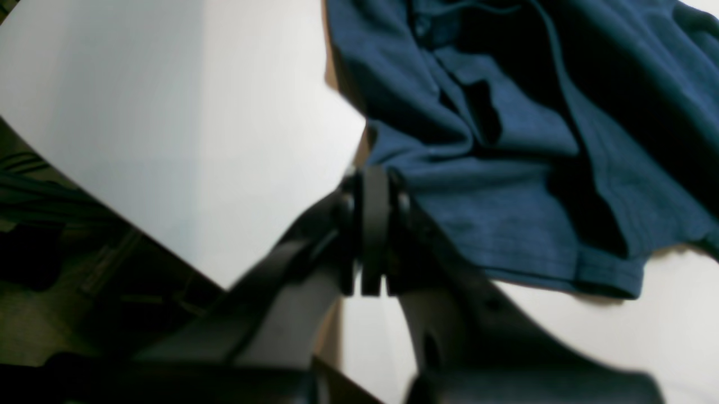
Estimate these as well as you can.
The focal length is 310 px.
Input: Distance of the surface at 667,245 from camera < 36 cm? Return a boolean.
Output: true
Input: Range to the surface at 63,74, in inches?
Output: roughly 6 in
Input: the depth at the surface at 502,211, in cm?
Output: roughly 16 cm
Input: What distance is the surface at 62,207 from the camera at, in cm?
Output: roughly 55 cm
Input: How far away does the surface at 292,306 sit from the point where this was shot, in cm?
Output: roughly 7 cm
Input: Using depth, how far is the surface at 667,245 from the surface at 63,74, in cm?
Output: roughly 32 cm
